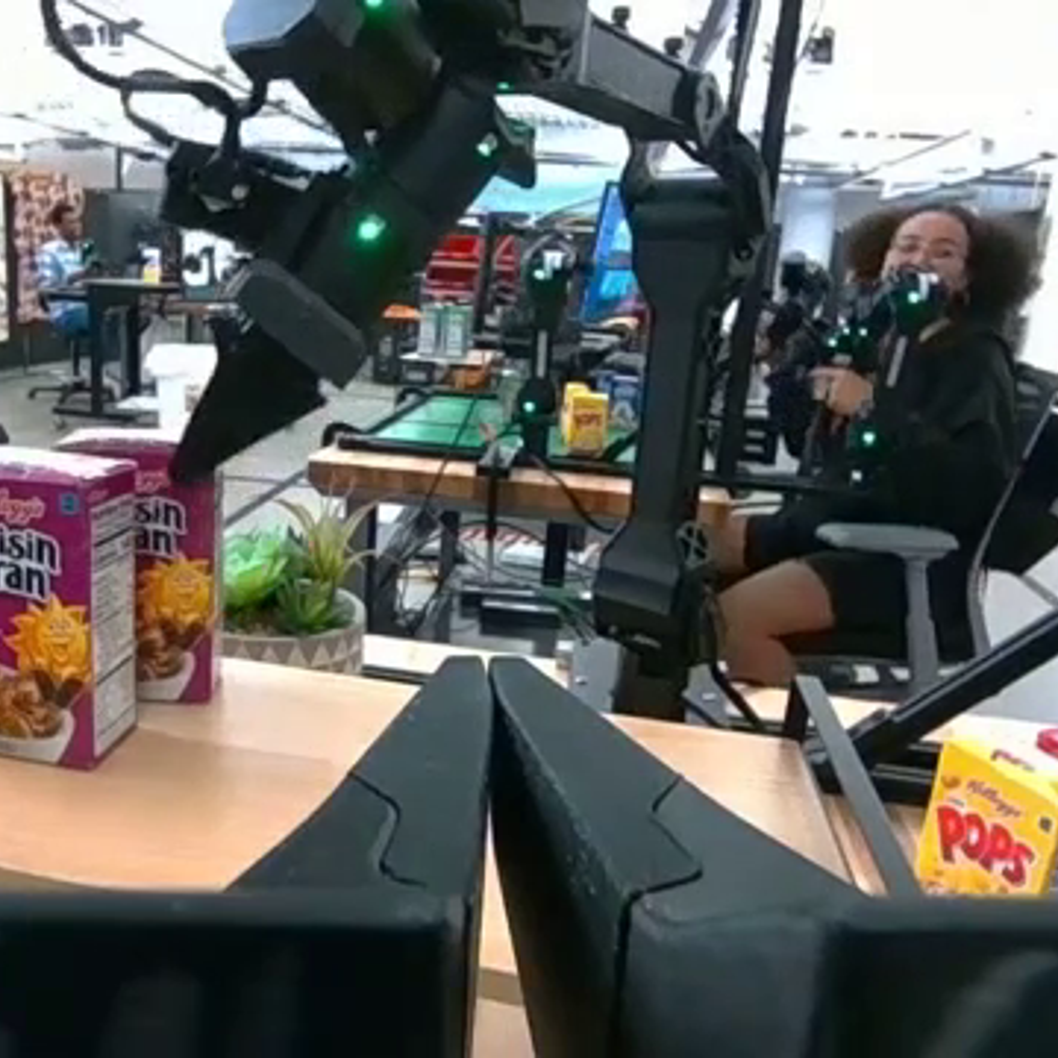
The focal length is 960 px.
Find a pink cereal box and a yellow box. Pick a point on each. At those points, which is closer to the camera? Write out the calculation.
Pink cereal box: at (27, 509), depth ≈ 36.4 cm
Yellow box: at (1021, 812), depth ≈ 49.1 cm
Compare the depths: 36.4 < 49.1
Closer to the camera: pink cereal box
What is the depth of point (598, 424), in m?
1.80
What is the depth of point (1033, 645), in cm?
63.1
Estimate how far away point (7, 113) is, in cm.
467.0
